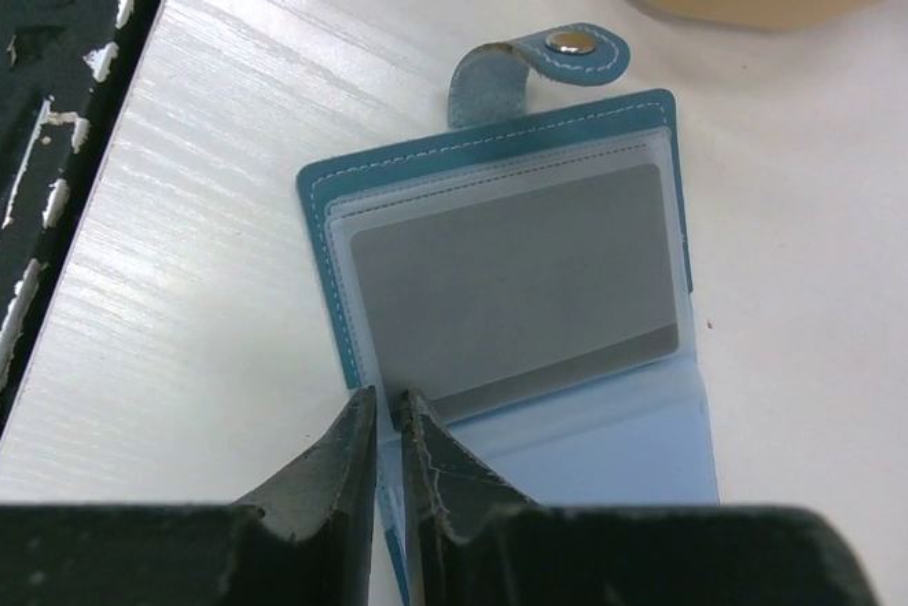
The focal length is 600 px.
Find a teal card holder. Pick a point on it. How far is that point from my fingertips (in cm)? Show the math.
Where the fingertips would meet: pixel (387, 399), depth: about 15.0 cm
Teal card holder: pixel (500, 237), depth: about 15.4 cm
Forward = object depth - fingertip depth = 15.4 - 15.0 = 0.4 cm
Right of the fingertips: about 2.9 cm
Down from the fingertips: about -4.1 cm
Straight-line distance = sqrt(forward^2 + right^2 + down^2) = sqrt(0.4^2 + 2.9^2 + (-4.1)^2) = 5.0 cm
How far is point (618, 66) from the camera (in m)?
0.121
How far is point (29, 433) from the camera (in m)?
0.145
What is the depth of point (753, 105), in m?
0.170
